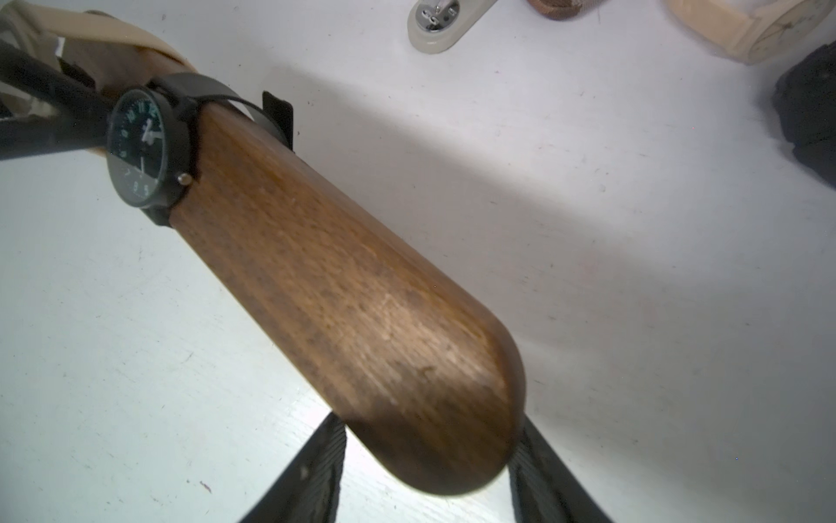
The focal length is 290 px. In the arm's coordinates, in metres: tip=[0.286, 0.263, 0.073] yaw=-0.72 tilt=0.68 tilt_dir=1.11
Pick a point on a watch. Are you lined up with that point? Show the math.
Watch: pixel (753, 37)
Going straight down, the gripper lands at: (422, 427)
Error right in the image ≈ 0.148 m
Error up in the image ≈ 0.154 m
Image right, in the arm's axes = (cos(yaw), sin(yaw)) = (cos(-0.72), sin(-0.72)) = (0.752, -0.659)
Image up, in the arm's axes = (-sin(yaw), cos(yaw)) = (0.659, 0.752)
Move = error right × image right + error up × image up = 0.148 × (0.752, -0.659) + 0.154 × (0.659, 0.752) = (0.213, 0.018) m
New position = tip + move = (0.286, 0.263) + (0.213, 0.018) = (0.499, 0.281) m
Distance to move = √(0.213² + 0.018²) = 0.214 m
Lined up (within 0.02 m)? 0.214 ≥ 0.02, so no
